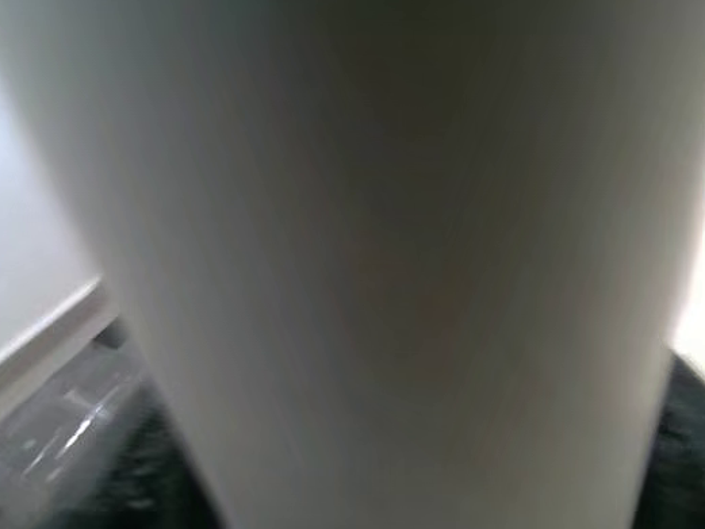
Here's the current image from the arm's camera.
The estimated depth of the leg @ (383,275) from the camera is 5 centimeters.
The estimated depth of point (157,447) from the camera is 7 centimeters.
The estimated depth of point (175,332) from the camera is 6 centimeters.
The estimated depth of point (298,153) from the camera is 5 centimeters.
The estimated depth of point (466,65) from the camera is 4 centimeters.
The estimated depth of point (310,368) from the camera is 6 centimeters.
